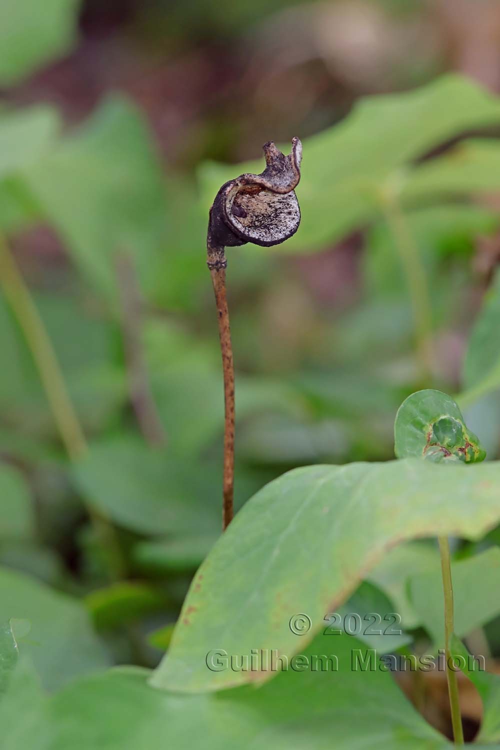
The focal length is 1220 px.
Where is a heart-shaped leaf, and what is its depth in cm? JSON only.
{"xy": [434, 430], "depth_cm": 24.3}
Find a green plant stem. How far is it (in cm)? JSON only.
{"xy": [448, 638], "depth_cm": 24.0}
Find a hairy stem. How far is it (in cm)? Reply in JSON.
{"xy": [227, 393], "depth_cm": 25.9}
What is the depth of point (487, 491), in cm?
21.1
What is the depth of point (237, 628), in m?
0.23
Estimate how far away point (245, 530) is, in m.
0.24
